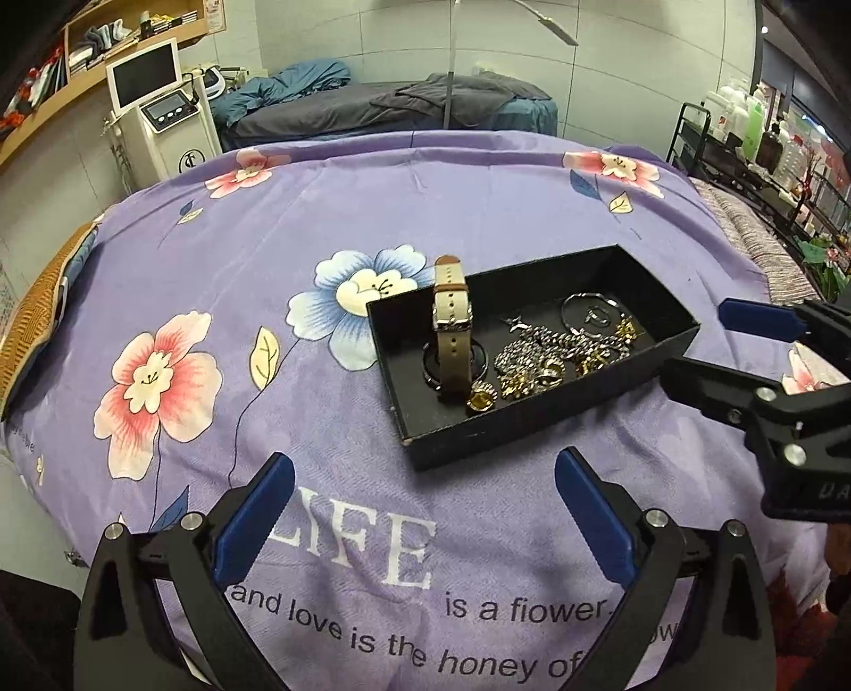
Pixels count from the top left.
Give the position of the tan-strapped watch in the camera frame (x right, y down, z forward), in mm.
(14, -24, 160)
